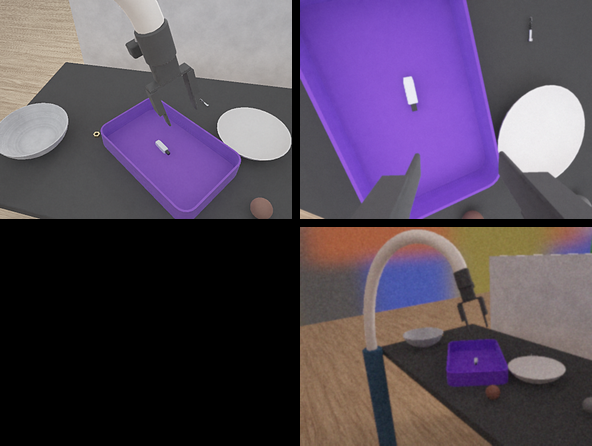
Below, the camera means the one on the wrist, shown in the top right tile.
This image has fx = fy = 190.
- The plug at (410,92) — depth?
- 0.27 m.
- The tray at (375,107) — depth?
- 0.27 m.
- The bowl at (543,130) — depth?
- 0.36 m.
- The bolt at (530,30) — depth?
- 0.31 m.
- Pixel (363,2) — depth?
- 0.24 m.
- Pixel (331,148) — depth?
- 0.27 m.
